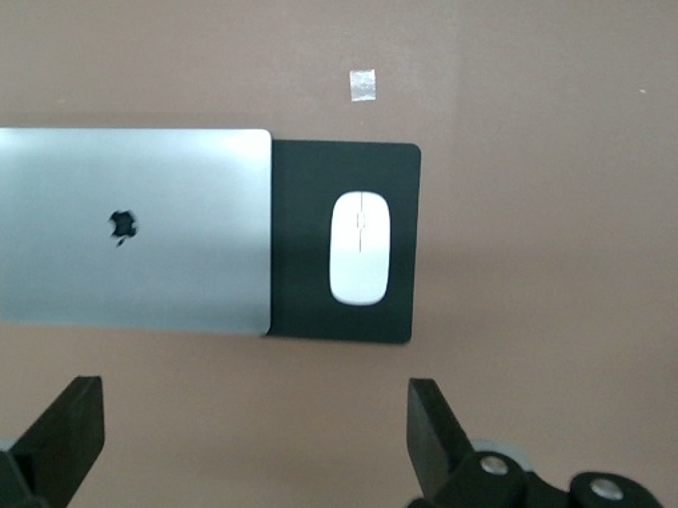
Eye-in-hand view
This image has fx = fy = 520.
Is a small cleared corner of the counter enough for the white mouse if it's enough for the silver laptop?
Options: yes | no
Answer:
yes
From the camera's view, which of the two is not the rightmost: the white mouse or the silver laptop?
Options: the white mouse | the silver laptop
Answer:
the silver laptop
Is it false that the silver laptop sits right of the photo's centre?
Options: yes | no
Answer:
yes
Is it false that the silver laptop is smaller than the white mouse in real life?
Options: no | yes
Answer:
yes
